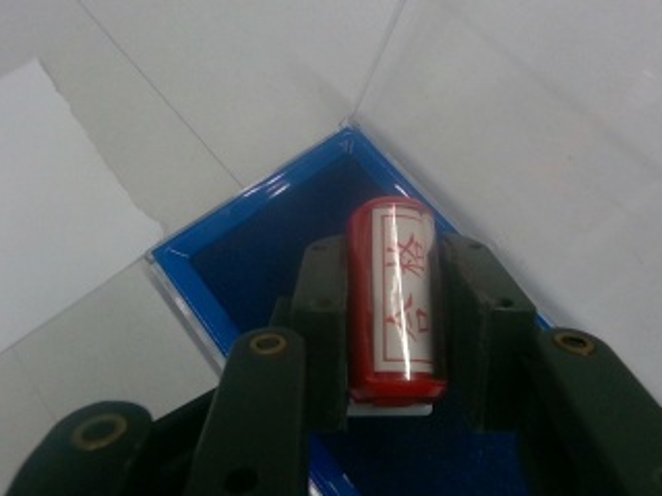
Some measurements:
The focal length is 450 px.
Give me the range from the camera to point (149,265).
about 6.3 inches
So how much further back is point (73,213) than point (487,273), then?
about 3.4 inches
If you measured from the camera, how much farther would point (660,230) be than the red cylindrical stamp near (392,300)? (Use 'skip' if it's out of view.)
about 3.2 inches
